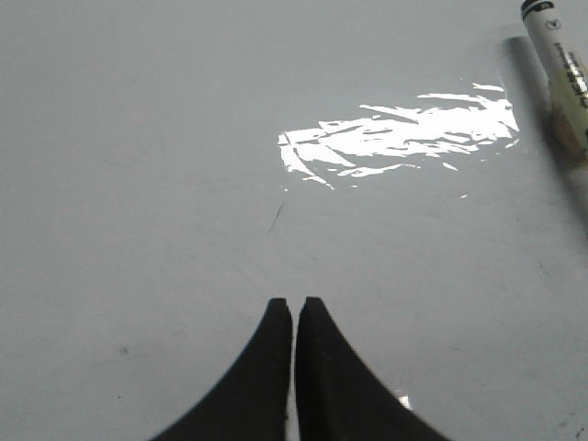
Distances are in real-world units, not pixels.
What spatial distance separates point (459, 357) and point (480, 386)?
1.4 centimetres

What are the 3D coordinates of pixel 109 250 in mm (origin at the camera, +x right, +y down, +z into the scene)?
(-86, 22, 213)

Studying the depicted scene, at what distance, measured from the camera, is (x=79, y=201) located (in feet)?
0.72

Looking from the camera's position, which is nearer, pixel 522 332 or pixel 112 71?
pixel 522 332

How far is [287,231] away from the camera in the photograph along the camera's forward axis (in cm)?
21.6

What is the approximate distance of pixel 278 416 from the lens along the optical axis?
0.218ft

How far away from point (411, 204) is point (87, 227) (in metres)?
0.15

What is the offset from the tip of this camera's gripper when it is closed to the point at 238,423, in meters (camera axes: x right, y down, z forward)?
(-0.007, -0.002, -0.052)

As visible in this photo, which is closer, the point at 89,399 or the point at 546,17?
the point at 89,399

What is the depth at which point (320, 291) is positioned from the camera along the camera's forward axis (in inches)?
8.11

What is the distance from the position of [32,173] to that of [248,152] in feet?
0.35

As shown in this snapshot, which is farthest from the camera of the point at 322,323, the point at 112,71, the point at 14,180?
the point at 112,71

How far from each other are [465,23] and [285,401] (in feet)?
0.82

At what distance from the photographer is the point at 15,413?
18.9 cm

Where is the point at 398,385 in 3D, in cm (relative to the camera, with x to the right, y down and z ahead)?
(4.4, 7.8, 19.4)

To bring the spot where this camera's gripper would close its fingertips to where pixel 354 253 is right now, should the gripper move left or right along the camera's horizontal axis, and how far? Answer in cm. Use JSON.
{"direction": "right", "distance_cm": 2.8}

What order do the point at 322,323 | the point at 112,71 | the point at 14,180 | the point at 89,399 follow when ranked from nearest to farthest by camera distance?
the point at 322,323
the point at 89,399
the point at 14,180
the point at 112,71

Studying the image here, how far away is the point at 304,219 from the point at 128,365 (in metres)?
0.10

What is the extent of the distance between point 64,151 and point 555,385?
0.826 ft

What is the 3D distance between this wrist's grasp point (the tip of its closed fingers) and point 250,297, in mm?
91

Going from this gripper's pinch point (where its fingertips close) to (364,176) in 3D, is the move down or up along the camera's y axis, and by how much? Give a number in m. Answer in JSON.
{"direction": "up", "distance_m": 0.046}

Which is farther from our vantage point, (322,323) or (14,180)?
(14,180)

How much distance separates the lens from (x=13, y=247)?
0.21 m

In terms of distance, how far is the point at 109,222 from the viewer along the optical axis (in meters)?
0.22

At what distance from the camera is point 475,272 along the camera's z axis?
0.685ft

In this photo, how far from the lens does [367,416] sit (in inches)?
2.62

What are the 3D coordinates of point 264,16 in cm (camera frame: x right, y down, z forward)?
(-1.7, -10.6, 25.9)
